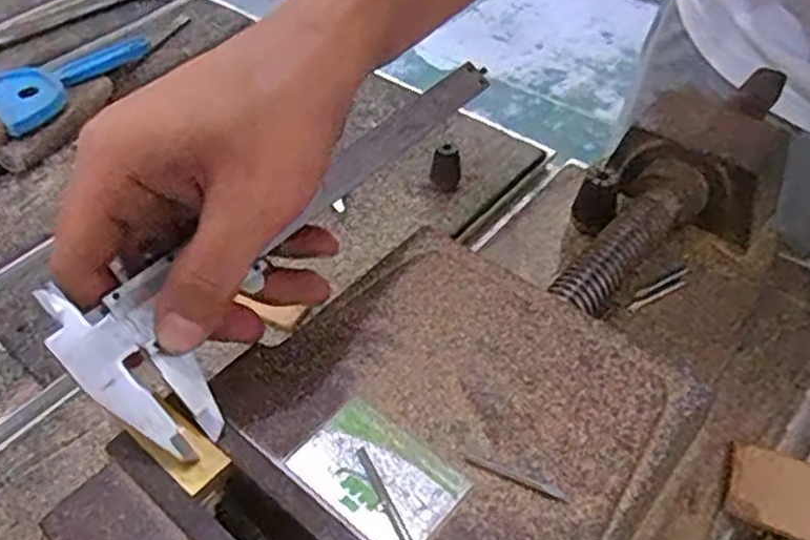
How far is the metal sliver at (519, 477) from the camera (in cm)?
22.8
